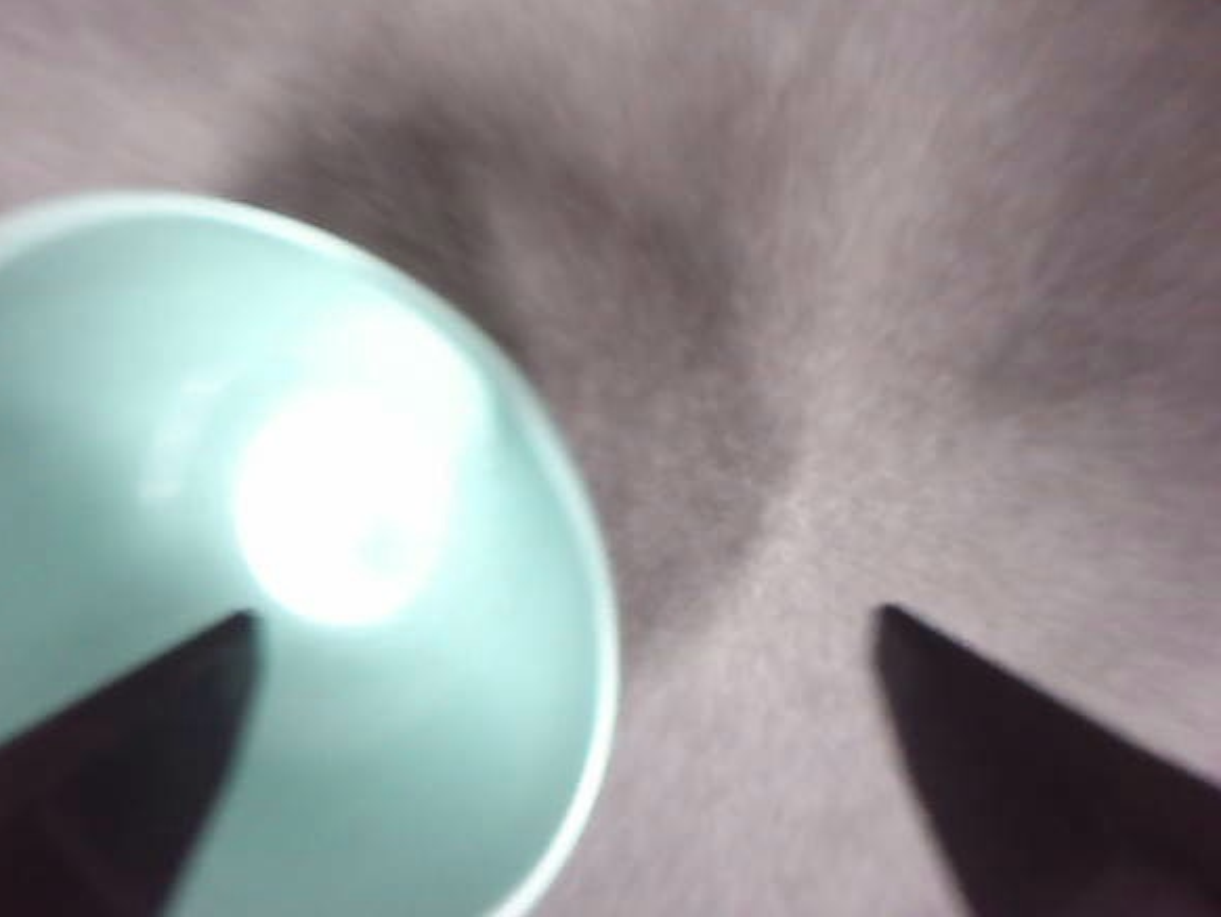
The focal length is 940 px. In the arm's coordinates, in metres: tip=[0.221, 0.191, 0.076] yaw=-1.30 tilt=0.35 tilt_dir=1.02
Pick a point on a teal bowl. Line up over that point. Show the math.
Teal bowl: at (175, 412)
Where the gripper would land: (639, 539)
Error right in the image ≈ -0.085 m
Error up in the image ≈ 0.022 m
Image right, in the arm's axes = (cos(yaw), sin(yaw)) = (cos(-1.30), sin(-1.30)) = (0.267, -0.964)
Image up, in the arm's axes = (-sin(yaw), cos(yaw)) = (0.964, 0.267)
Move = error right × image right + error up × image up = -0.085 × (0.267, -0.964) + 0.022 × (0.964, 0.267) = (-0.001, 0.088) m
New position = tip + move = (0.221, 0.191) + (-0.001, 0.088) = (0.220, 0.279) m
Distance to move = √((-0.001)² + 0.088²) = 0.088 m
Lined up before moving (within 0.02 m)? 0.088 ≥ 0.02, so no
